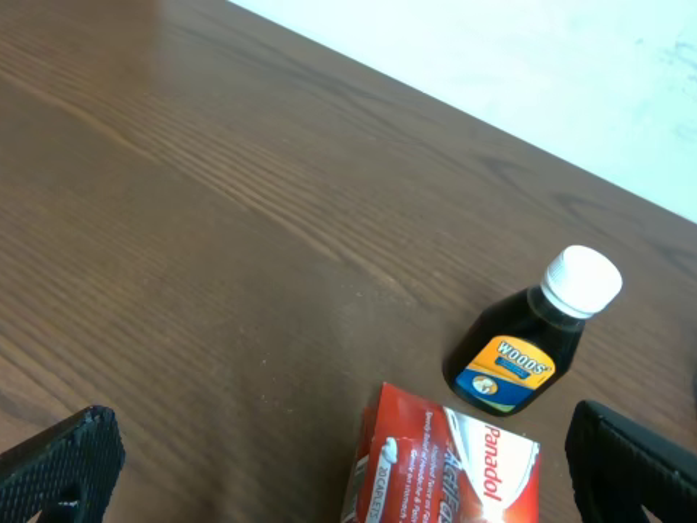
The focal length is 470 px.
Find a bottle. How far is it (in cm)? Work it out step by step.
Position in the image: (511, 356)
Edge pixels: (506, 300), (569, 363)
Size in the image = √((569 - 506)² + (363 - 300)²) = 89 px
Physical size ≈ 4.5 cm
Distance = focal length × physical size / size in the image = 470 × 4.5 / 89 = 23.8 cm
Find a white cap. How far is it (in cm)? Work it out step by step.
Position in the image: (583, 282)
Edge pixels: (556, 258), (604, 306)
Size in the image = √((604 - 556)² + (306 - 258)²) = 68 px
Physical size ≈ 3.1 cm
Distance = focal length × physical size / size in the image = 470 × 3.1 / 68 = 21.4 cm
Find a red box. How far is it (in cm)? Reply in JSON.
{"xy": [443, 469], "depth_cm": 21.3}
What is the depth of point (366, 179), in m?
0.424
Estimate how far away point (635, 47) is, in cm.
48.2
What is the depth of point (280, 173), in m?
0.395
